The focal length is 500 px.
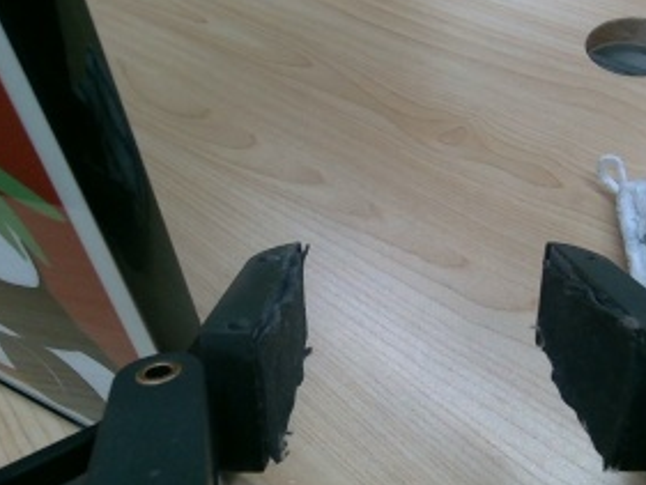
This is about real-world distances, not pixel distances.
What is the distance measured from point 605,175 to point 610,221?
2.3 centimetres

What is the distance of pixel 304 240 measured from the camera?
0.23 metres

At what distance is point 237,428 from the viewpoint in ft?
0.24

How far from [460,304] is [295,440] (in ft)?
0.26

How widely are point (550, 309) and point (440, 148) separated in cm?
16.3

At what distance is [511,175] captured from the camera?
0.725ft

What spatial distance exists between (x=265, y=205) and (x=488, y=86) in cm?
13.2

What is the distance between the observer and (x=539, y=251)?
197 millimetres

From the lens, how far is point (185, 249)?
0.799ft

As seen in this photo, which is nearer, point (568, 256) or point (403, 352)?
point (568, 256)

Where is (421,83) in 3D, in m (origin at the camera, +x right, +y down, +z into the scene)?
(0.054, -0.086, 0.269)

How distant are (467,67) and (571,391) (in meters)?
0.23

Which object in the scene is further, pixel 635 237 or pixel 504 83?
pixel 504 83

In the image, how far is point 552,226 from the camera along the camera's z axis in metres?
0.20

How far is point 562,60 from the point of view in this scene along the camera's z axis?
254 millimetres

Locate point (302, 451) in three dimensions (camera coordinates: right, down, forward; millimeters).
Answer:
(-7, 75, 178)

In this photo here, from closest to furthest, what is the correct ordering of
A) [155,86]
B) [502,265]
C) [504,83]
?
[502,265]
[504,83]
[155,86]

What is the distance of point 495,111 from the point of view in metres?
0.24

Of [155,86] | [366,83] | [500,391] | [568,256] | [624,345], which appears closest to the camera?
[624,345]

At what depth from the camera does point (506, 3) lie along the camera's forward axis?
29.1cm

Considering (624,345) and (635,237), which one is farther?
(635,237)

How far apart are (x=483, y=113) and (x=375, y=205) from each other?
76mm

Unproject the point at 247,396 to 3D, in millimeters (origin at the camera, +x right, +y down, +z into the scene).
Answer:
(-10, 22, 71)
